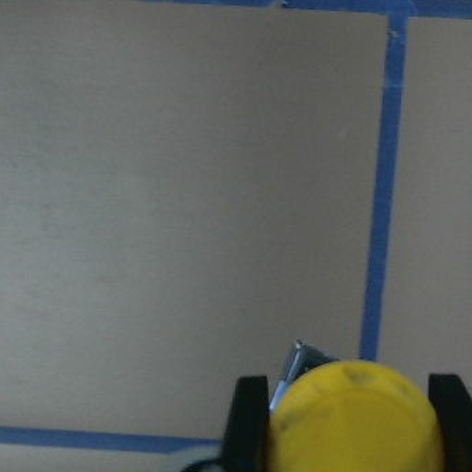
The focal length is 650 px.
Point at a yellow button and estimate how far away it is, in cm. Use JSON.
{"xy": [354, 429], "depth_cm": 13.2}
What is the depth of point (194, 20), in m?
0.310
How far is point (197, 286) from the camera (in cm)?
32.7
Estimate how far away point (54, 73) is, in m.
0.312
